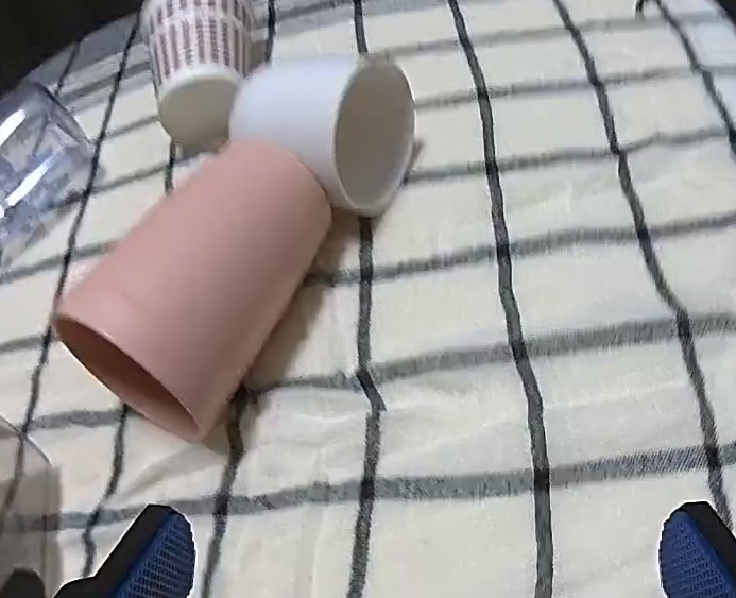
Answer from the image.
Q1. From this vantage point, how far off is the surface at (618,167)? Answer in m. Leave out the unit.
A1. 0.278

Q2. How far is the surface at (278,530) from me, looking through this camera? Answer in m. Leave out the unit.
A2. 0.221

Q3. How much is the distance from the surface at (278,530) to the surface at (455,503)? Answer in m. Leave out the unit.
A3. 0.063

